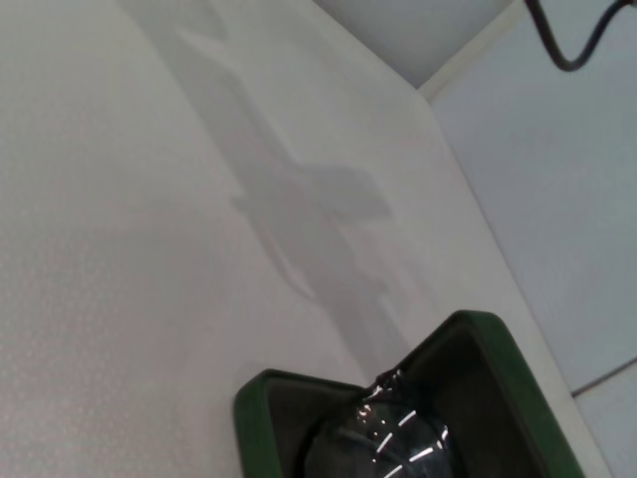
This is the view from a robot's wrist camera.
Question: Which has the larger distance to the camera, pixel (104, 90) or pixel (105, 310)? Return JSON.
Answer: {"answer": "pixel (104, 90)"}

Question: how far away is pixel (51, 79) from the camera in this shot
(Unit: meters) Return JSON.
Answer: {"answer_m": 0.232}

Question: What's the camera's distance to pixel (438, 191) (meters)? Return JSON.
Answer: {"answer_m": 0.511}

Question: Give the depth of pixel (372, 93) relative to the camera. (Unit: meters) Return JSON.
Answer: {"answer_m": 0.541}

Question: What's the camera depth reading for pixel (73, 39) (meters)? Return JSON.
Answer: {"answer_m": 0.258}

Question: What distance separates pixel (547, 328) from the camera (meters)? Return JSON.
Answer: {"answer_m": 0.489}

